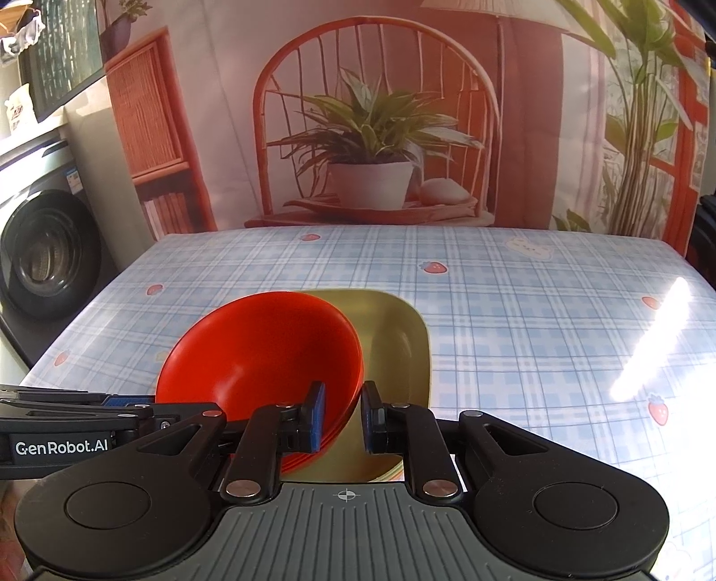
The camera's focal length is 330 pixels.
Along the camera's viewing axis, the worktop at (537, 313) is 284 millimetres out.
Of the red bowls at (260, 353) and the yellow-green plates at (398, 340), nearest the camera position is the red bowls.
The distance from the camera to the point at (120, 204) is 1093 millimetres.
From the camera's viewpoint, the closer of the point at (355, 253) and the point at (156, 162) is the point at (355, 253).
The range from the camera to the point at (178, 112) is 496 millimetres.
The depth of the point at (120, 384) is 274 millimetres.
